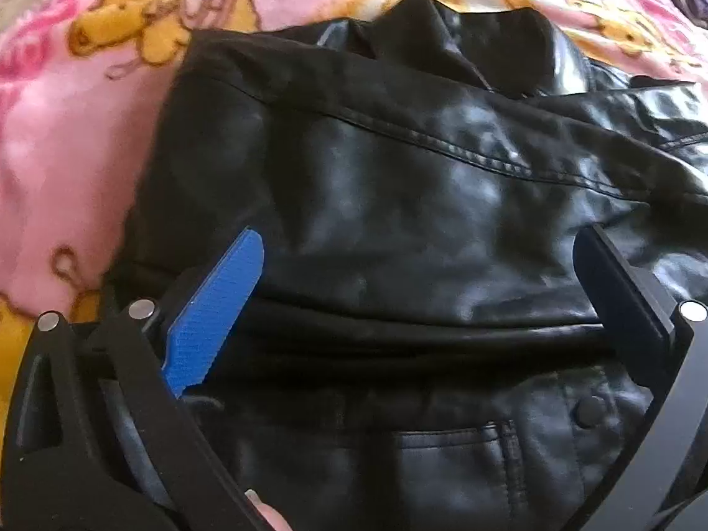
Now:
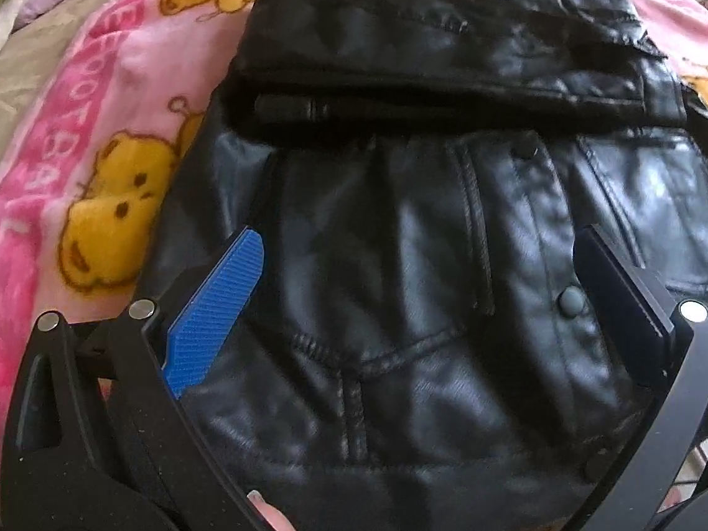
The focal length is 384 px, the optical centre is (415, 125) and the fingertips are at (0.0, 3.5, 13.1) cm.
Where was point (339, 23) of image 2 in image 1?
[310, 163]
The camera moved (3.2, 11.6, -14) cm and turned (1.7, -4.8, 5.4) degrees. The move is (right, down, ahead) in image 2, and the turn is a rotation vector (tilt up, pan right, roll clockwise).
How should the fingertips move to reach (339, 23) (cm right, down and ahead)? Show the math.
Match in image 1: (310, 163)
Lens distortion: small
Corrected for the turn = (310, 163) rotated by (-1.7, 4.8, -5.4) degrees = (348, 182)
Shift in y = 182 - 23 = 159 px
Pixels from centre = 182 - 125 = 57 px
Depth = (focal length * move down - pixels from centre * move ahead) / shift = (384 * 11.6 - 57 * (-14)) / 159 = (4454.4 - (-798)) / 159 = 5252.4 / 159 = 33.0 cm
Right of the camera: about -6.8 cm
Down from the camera: about -9.1 cm
From the fingertips = (right, down, depth) - fingertips = (-6.8, -9.1, 33.0) - (0.0, 3.5, 13.1) = (-6.8, -12.6, 19.9) cm
Is that point where the fingertips would close? no
